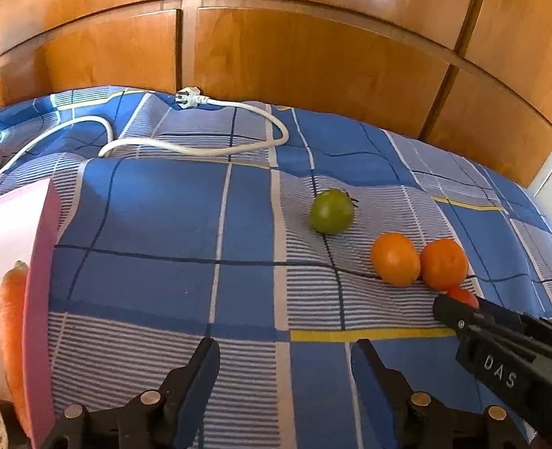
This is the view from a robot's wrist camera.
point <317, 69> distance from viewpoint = 0.337 m
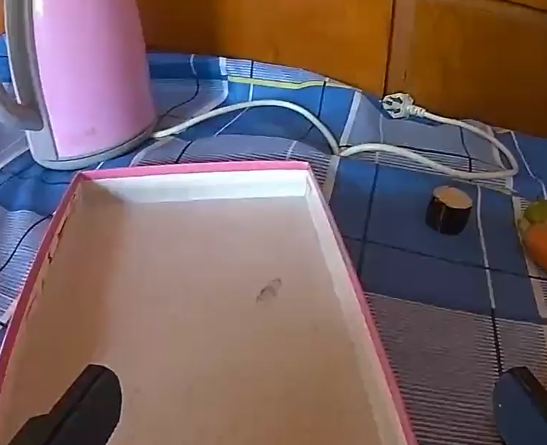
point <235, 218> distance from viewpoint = 0.330 m
